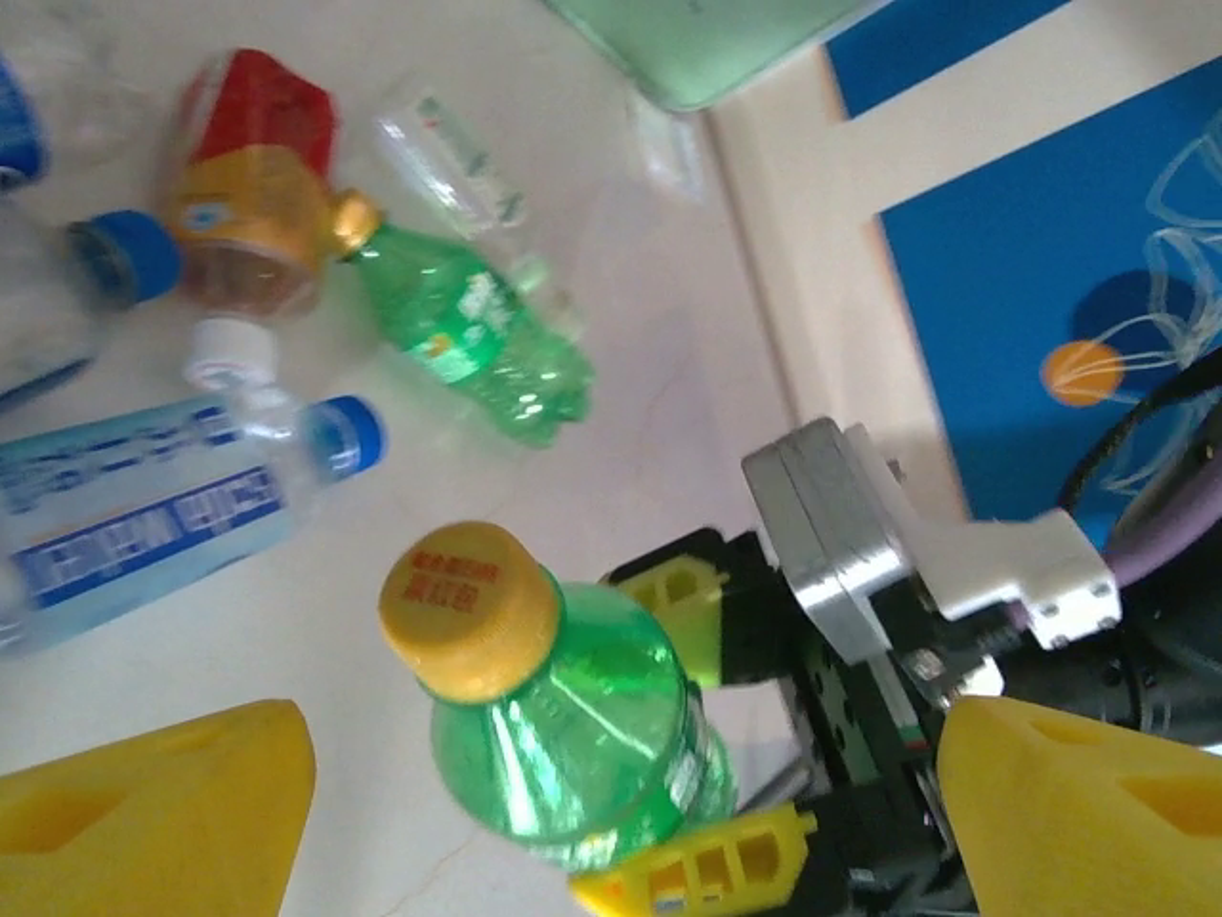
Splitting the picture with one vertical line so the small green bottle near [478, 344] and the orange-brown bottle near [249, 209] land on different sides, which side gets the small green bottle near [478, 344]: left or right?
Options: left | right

right

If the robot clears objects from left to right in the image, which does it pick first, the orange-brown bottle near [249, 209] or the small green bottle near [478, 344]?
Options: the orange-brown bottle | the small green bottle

the orange-brown bottle

